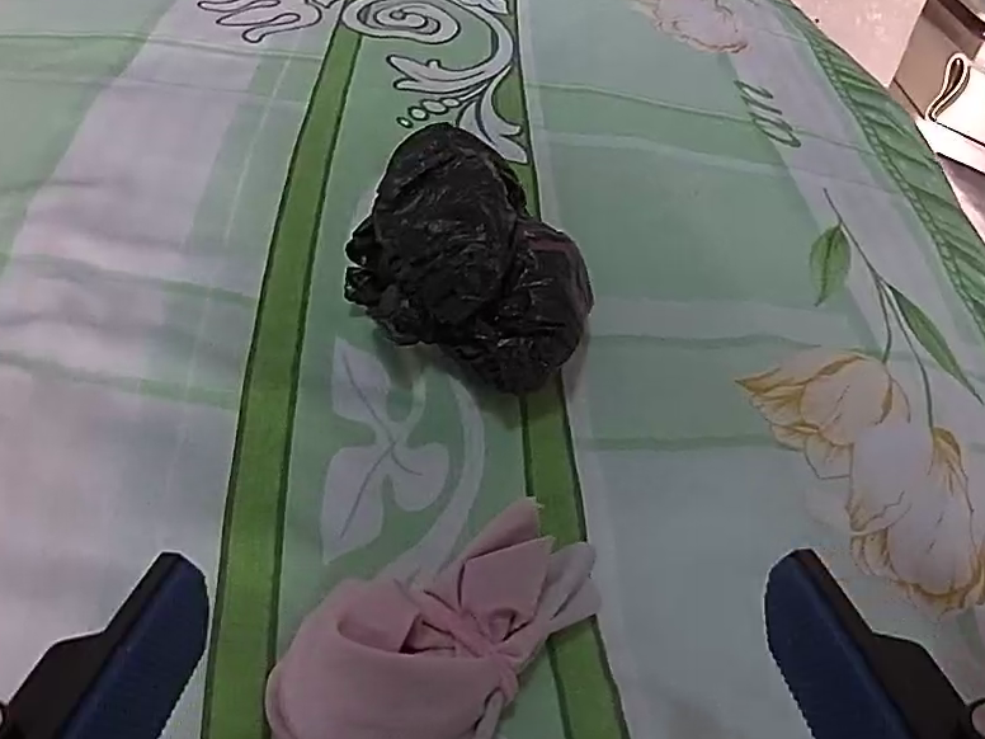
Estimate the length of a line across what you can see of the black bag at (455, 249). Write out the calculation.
True size ≈ 7.2 cm
Edges: (372, 207), (588, 318)
Size in the image = √((588 - 372)² + (318 - 207)²) = 243 px
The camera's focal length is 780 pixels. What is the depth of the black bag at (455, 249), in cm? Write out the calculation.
Depth = focal length · true size / size in the image = 780 · 7.2 / 243 = 23.1 cm
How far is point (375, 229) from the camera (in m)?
0.247
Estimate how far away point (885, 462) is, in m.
0.247
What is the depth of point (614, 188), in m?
0.329
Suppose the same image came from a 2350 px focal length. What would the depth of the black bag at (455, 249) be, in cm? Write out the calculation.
Depth = focal length · true size / size in the image = 2350 · 7.2 / 243 = 69.6 cm
